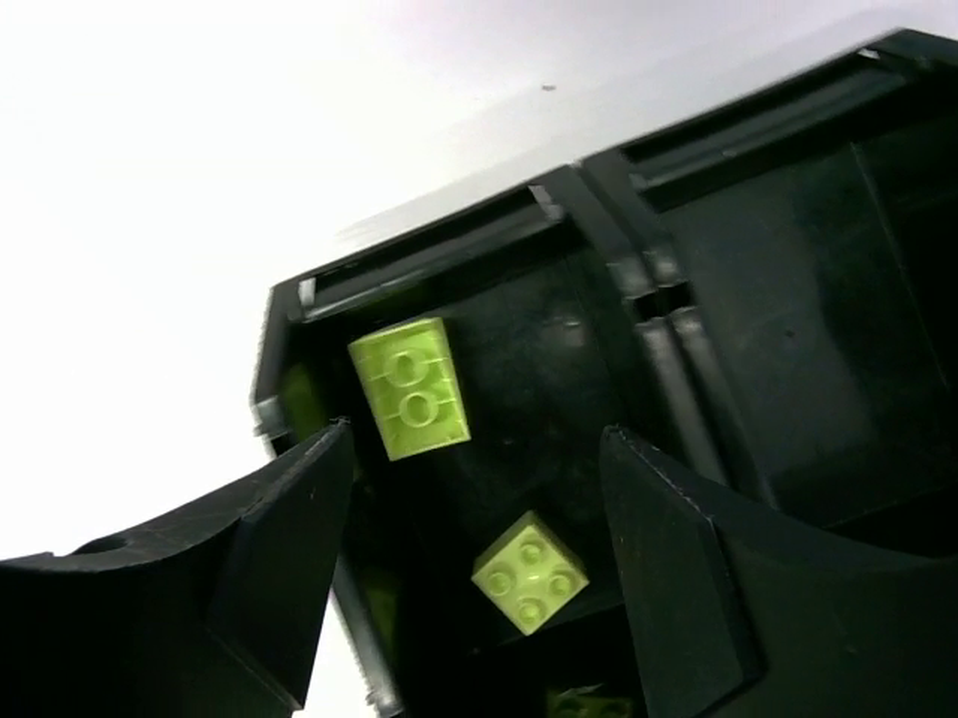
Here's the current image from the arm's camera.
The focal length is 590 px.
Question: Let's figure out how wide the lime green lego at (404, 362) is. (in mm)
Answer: About 34 millimeters

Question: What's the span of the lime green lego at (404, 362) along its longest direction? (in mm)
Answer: About 48 millimeters

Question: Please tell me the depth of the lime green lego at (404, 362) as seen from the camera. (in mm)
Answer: About 221 millimeters

